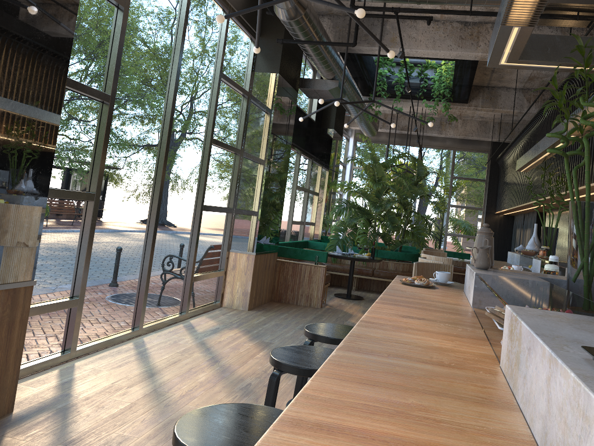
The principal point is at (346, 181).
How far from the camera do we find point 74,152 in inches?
157

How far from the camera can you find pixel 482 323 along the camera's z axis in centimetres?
177

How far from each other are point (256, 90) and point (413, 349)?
6.29 m

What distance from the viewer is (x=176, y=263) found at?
18.9 feet

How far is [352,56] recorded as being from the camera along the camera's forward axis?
27.8 ft

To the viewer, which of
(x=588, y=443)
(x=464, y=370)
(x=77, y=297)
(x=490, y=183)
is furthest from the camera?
(x=490, y=183)

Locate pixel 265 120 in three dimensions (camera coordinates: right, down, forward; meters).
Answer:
(-1.11, -0.85, 7.15)

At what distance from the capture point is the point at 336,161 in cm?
1176

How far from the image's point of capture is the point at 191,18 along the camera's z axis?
18.2 feet

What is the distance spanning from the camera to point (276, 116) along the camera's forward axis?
23.8 ft

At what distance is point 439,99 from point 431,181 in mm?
4276

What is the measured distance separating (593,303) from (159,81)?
454 centimetres

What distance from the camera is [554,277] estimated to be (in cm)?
260

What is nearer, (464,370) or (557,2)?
(464,370)

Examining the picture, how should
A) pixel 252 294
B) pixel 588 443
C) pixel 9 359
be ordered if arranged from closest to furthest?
1. pixel 588 443
2. pixel 9 359
3. pixel 252 294

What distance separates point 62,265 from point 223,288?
10.4 ft

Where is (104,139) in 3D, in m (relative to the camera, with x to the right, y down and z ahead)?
(-1.98, -0.35, 4.23)

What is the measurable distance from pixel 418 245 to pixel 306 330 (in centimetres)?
802

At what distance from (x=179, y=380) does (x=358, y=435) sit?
361 centimetres

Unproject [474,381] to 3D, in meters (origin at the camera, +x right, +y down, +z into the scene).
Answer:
(0.28, 0.43, 1.11)

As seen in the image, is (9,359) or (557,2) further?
(557,2)

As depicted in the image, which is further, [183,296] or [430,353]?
[183,296]

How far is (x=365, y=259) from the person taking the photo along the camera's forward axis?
28.8 feet
